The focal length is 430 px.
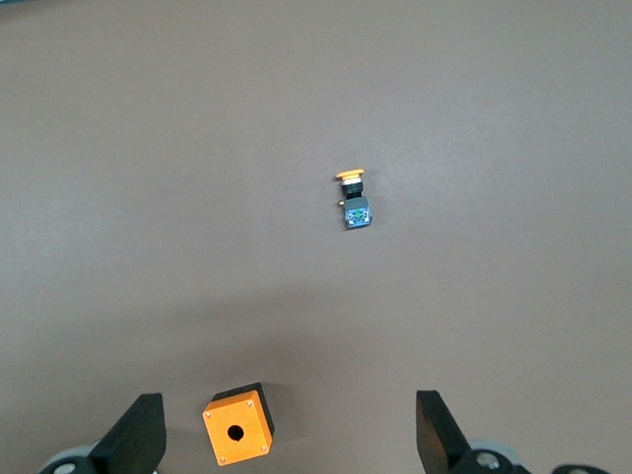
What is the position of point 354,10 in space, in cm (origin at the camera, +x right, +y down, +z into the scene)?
(5.3, -31.5, 59.8)

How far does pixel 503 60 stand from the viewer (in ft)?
1.94

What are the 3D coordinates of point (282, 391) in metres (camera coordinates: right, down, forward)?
(-0.050, 0.227, 0.627)

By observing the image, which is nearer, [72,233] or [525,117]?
[525,117]

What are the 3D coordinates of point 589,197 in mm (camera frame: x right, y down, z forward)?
(382, -56, 594)

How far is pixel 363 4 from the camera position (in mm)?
597

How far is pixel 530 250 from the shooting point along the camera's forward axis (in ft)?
1.97

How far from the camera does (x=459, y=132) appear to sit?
599 millimetres

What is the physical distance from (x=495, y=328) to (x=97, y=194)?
60.8 centimetres

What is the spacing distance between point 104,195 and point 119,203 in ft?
0.08

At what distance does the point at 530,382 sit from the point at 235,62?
24.47 inches

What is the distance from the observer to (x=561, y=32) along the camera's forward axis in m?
0.59

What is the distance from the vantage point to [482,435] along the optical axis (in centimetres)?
61.5

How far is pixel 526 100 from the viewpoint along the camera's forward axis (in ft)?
1.94

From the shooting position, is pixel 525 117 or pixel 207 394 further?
pixel 207 394

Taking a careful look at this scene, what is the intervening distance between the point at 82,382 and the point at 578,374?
2.393 feet

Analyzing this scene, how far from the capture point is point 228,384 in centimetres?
63.0

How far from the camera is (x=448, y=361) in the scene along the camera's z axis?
613mm

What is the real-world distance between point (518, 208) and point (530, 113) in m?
0.13

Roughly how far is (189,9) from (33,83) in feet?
0.83
